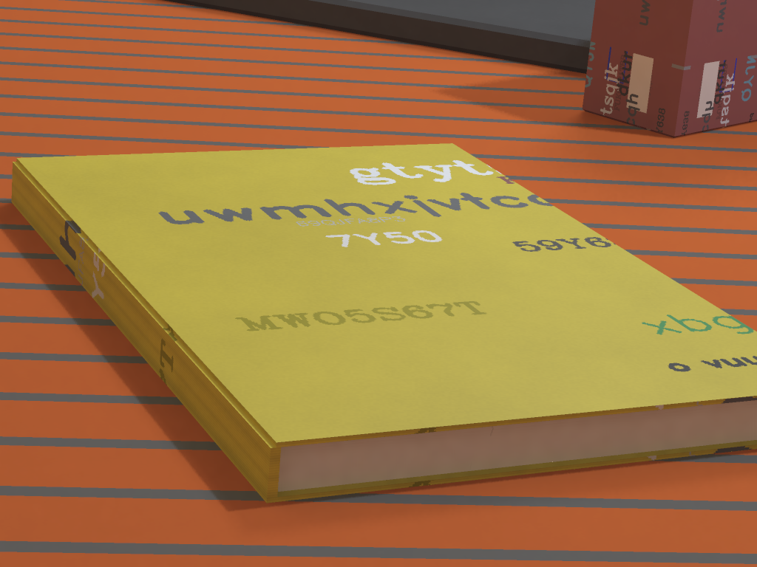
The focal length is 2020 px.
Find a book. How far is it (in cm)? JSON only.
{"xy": [390, 316], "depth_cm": 42.7}
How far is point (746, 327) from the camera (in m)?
0.44
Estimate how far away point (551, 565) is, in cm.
34.9
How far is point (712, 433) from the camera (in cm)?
40.2
